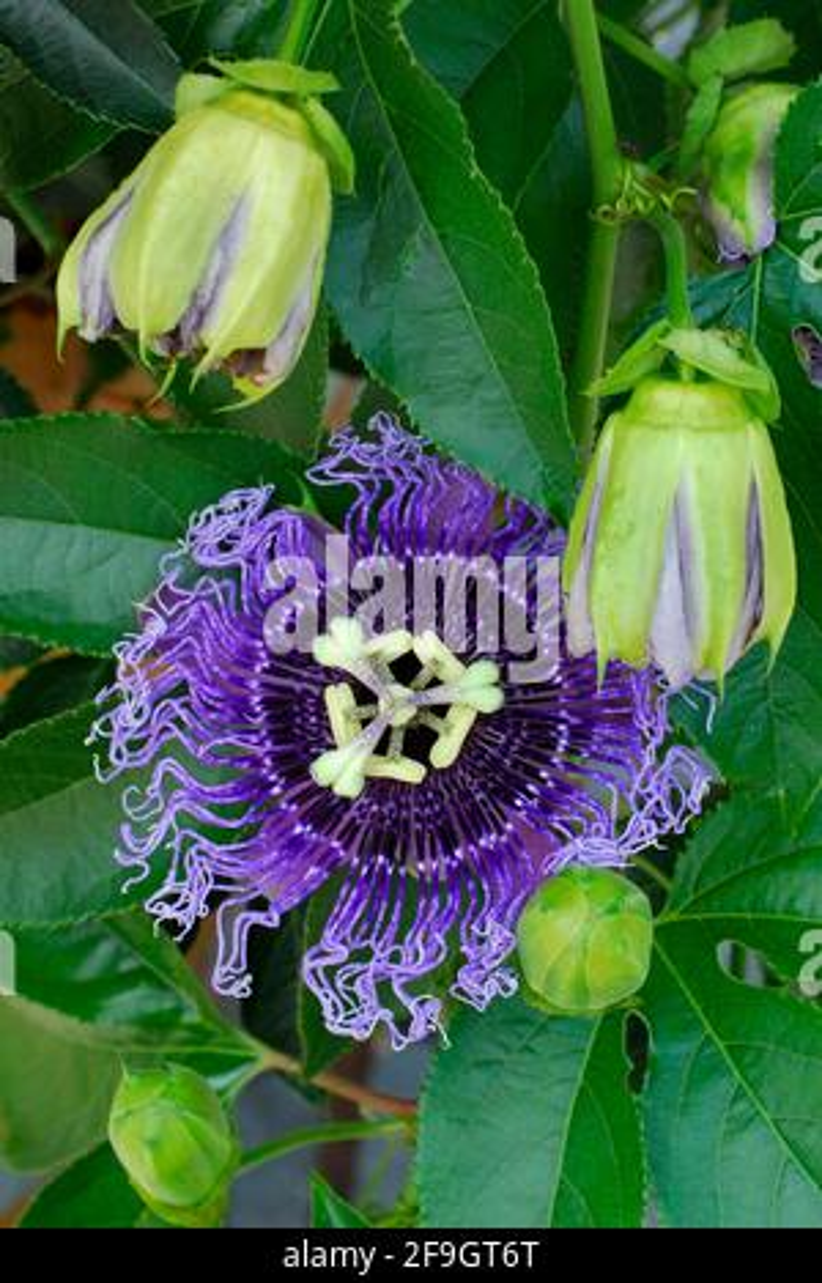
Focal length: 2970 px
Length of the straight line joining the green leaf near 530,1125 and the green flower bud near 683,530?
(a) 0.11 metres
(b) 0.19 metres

a

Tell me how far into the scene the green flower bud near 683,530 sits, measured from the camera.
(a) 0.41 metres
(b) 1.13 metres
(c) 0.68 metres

a

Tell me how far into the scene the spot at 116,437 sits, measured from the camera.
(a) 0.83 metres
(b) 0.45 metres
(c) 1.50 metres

b

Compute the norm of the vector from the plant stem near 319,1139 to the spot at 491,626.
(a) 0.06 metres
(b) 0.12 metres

b

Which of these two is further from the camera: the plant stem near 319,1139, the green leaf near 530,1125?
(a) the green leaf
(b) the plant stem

b

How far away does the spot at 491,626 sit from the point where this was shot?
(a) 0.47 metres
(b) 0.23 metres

a

